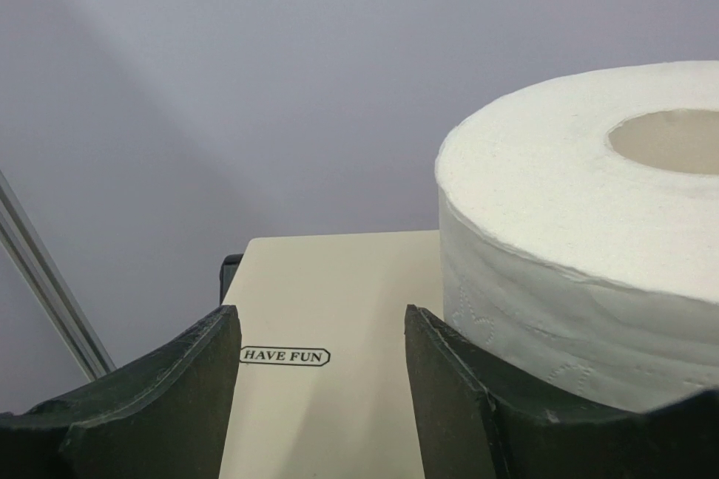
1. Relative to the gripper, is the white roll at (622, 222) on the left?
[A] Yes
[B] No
[B] No
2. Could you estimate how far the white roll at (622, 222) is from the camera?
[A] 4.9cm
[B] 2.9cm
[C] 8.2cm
[C] 8.2cm
